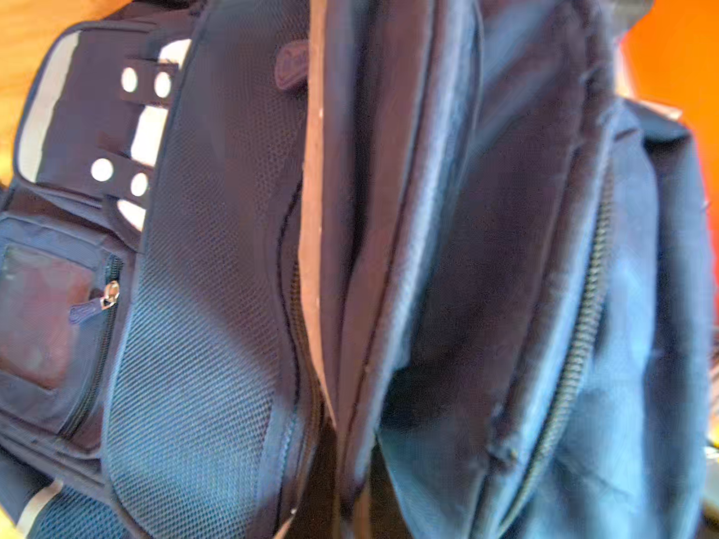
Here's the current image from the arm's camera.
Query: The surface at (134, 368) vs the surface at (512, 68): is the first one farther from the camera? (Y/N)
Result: Y.
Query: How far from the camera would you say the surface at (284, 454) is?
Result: 12.9cm.
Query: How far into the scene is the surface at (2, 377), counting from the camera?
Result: 20.9cm.
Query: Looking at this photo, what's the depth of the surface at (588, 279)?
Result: 6.6cm.
